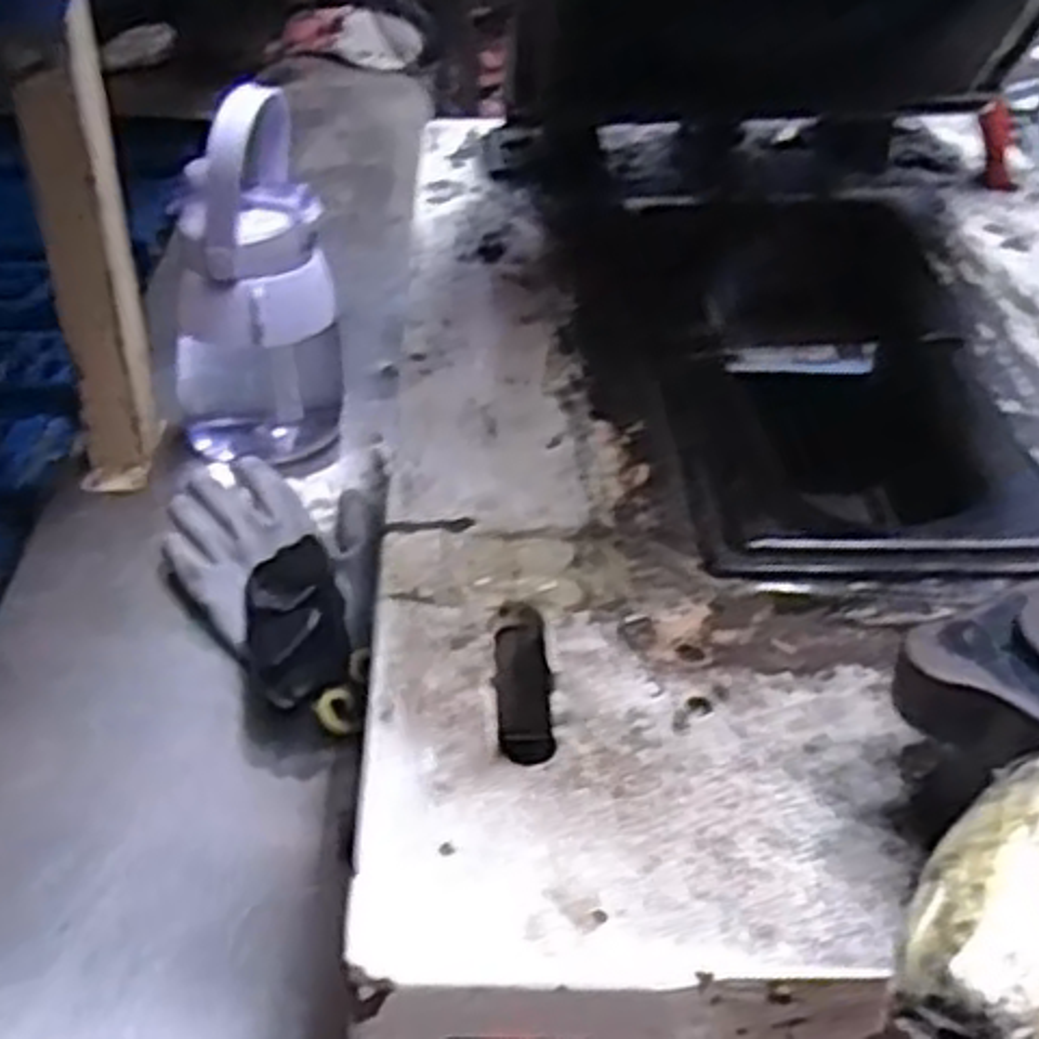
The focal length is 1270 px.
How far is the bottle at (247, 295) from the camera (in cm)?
80.1
